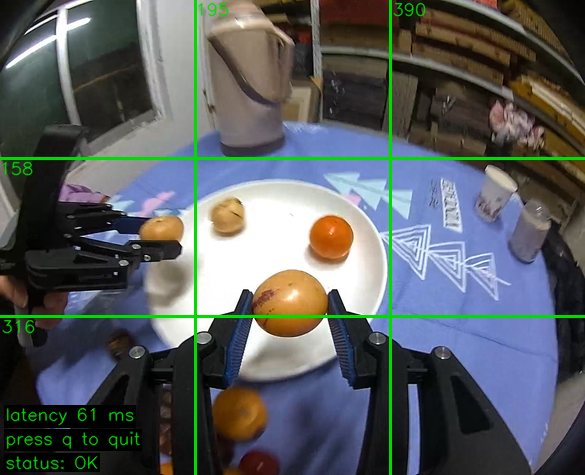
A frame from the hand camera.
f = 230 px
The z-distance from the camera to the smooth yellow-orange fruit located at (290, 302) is 0.109 m.
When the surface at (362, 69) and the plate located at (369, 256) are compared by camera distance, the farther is the surface at (362, 69).
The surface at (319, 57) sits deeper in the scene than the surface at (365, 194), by 0.667 m.
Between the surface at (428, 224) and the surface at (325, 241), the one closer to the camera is the surface at (325, 241).
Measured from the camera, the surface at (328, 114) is 1.267 m away.
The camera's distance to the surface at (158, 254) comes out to 0.164 m.
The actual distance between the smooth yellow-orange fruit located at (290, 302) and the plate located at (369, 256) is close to 0.143 m.
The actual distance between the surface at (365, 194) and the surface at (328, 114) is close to 1.180 m.
